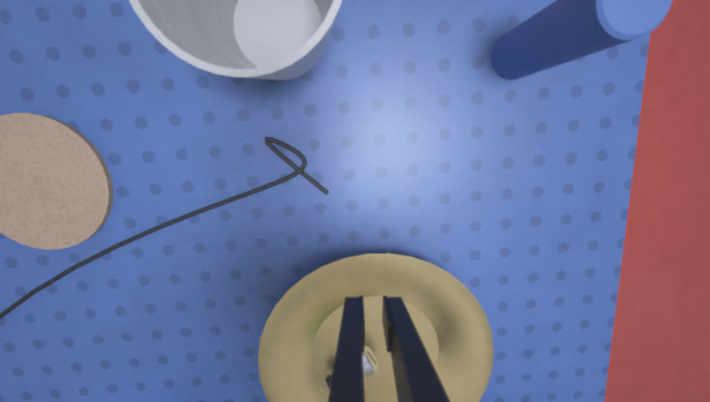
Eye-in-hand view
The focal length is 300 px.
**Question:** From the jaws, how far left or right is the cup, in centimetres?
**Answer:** left 7.5 centimetres

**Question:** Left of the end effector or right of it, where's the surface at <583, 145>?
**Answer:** right

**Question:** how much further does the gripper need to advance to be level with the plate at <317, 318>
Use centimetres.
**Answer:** about 7.1 centimetres

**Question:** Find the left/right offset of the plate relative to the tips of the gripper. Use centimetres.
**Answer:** left 3.5 centimetres

